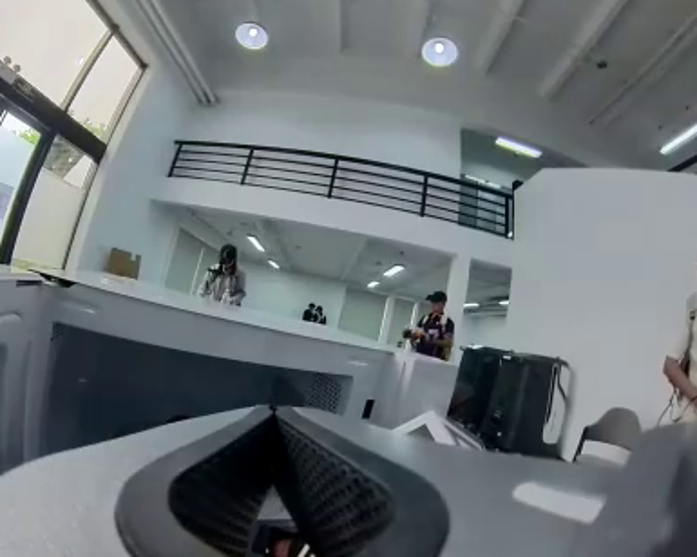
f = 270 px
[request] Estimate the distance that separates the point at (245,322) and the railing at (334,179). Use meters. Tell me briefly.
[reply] Best guess: 4.22 m.
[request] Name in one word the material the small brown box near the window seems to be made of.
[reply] Cardboard
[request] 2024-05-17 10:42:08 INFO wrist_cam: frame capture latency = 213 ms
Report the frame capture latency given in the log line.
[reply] 213 ms
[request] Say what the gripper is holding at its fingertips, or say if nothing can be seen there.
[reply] Nothing that can be seen
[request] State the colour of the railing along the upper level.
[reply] The railing is black.
